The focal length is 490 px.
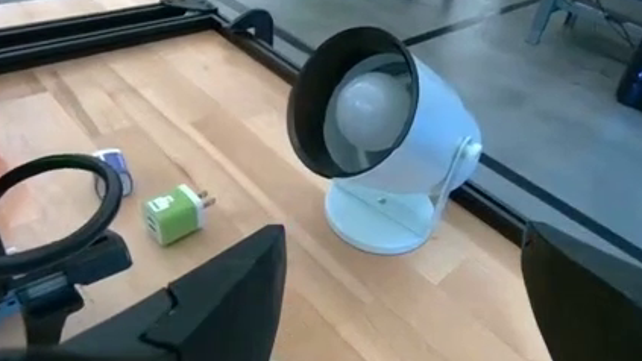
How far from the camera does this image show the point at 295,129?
367 mm

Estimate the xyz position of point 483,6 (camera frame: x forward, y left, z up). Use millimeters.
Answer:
(3405, -1168, 1248)

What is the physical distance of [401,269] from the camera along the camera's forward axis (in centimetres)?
41.9

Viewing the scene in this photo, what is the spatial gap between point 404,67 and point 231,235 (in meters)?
0.203

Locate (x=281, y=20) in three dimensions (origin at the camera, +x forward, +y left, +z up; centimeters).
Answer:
(283.5, 22.2, 92.3)

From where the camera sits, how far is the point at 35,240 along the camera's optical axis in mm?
408

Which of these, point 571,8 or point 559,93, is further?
point 571,8

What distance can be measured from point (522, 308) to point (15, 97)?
21.63 inches

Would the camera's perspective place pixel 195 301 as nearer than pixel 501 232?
Yes

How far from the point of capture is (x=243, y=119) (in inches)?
22.21

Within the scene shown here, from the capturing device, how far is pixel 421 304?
39.3 cm

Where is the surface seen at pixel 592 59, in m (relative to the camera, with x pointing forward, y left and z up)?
(2.925, -1.706, 0.757)

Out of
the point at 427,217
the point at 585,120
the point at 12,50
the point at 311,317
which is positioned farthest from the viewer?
the point at 585,120

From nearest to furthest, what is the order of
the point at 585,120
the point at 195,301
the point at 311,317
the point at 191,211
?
the point at 195,301, the point at 311,317, the point at 191,211, the point at 585,120

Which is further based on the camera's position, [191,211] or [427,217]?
[427,217]

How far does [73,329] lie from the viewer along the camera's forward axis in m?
0.354

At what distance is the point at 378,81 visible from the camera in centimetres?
35.5

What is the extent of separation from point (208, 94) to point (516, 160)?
1743 mm

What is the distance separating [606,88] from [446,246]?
2722 mm

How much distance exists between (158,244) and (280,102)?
9.71 inches

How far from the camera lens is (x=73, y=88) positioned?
0.573m

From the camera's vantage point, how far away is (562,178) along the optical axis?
197.2 cm

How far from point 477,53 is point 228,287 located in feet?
9.759
